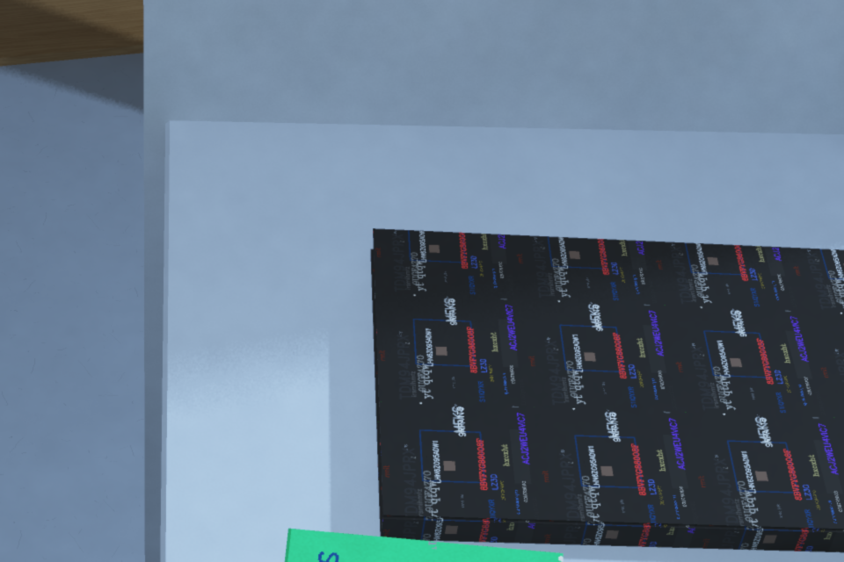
[INFO] point <796, 251> depth value: 0.832 m
[INFO] closer to viewer point <695, 361> vs point <134, 86>: Point <695, 361>
[INFO] farther one between point <331, 428> and point <33, 533>: Point <33, 533>
[INFO] point <680, 320> depth: 0.792 m
